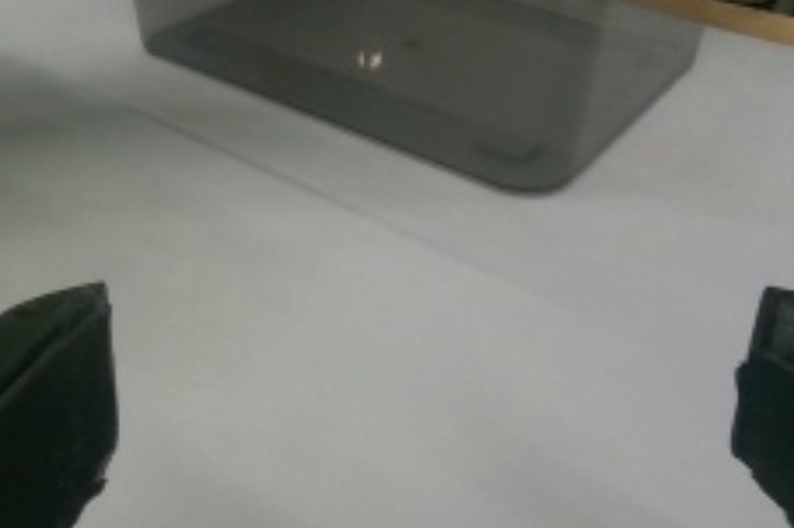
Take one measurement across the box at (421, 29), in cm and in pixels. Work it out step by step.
Actual size ≈ 24.7 cm
Edge pixels: (141, 29), (697, 29)
Apparent size = 697 − 141 = 556 px
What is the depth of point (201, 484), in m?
0.186
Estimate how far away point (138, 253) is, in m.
0.252
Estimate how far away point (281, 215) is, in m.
0.268
